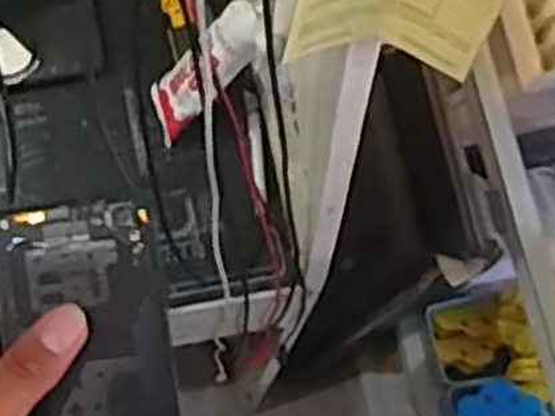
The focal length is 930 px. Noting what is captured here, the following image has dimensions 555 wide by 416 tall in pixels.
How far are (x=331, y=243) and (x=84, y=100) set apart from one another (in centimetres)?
25.0

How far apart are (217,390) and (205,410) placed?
0.119ft

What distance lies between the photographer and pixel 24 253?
1.257ft

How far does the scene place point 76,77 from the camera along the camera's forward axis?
78.1cm

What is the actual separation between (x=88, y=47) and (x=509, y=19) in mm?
439

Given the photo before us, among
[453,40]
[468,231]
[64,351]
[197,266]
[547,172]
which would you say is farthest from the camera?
[547,172]

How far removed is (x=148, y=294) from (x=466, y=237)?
1.692ft

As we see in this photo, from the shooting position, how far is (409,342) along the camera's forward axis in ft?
3.941

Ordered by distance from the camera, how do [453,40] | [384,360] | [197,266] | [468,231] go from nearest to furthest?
[453,40] → [197,266] → [468,231] → [384,360]

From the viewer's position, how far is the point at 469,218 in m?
0.848

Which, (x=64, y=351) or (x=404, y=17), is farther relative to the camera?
(x=404, y=17)

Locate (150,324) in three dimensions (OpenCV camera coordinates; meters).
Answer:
(-0.053, 0.049, 0.381)

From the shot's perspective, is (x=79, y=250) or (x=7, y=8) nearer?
(x=79, y=250)

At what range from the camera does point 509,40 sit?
993 mm

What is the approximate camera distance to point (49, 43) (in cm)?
78.7

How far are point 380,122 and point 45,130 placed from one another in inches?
12.95

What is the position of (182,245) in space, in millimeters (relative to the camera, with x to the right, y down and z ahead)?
(-76, 30, 742)

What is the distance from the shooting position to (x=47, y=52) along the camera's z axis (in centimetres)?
78.5

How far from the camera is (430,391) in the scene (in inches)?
46.30

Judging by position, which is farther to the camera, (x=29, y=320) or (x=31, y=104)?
(x=31, y=104)

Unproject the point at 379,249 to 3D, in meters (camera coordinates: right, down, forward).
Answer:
(0.102, 0.043, 0.963)

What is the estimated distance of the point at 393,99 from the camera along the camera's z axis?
35.31 inches

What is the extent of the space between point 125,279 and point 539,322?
0.644 m
